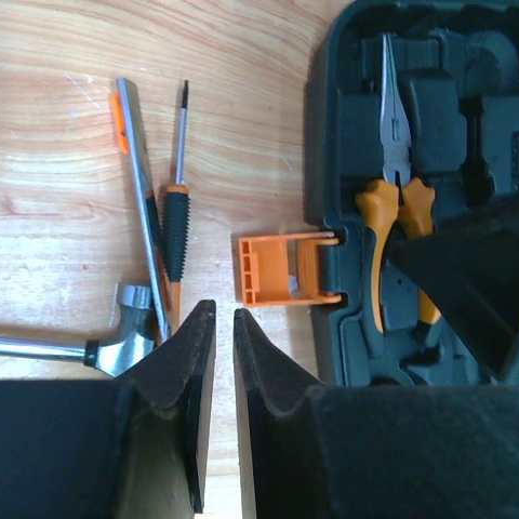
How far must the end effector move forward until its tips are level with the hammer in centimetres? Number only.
0.8
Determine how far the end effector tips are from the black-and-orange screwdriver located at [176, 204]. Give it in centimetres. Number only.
7.1
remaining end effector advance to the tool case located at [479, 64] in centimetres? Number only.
15.6
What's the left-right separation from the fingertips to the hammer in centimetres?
left by 5.1
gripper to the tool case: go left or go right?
right
